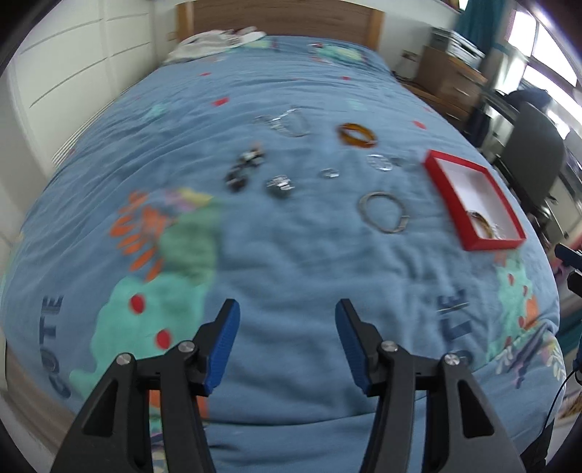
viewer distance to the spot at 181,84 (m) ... 0.545
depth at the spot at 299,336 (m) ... 0.198
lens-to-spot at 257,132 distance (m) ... 0.358
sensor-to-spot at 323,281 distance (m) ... 0.231
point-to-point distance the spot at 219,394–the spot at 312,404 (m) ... 0.085
